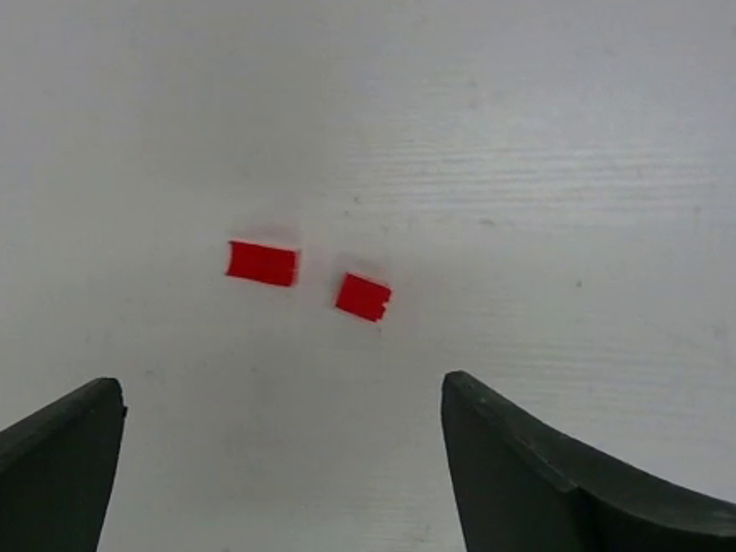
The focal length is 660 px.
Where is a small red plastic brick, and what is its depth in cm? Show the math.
Location: (362, 296)
Edge pixels: (340, 289), (385, 306)
Size in pixels = sqrt((385 - 340)^2 + (306 - 289)^2) = 48 px
Actual size ≈ 2.1 cm
Depth = focal length * actual size / size in pixels = 660 * 2.1 / 48 = 28.9 cm
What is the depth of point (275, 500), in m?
0.313
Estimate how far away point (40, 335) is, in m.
0.322
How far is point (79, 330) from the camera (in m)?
0.319
